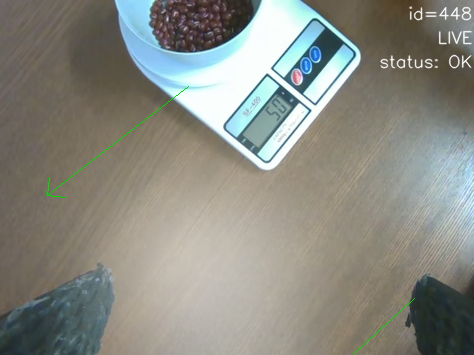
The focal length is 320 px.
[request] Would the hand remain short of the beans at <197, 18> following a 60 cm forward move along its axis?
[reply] nope
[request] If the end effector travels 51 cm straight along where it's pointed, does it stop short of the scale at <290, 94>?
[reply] nope
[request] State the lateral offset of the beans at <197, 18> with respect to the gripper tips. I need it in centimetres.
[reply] About 6.1 cm to the left, I think.
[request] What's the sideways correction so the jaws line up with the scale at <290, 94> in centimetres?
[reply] Best guess: 2.2 cm to the right.
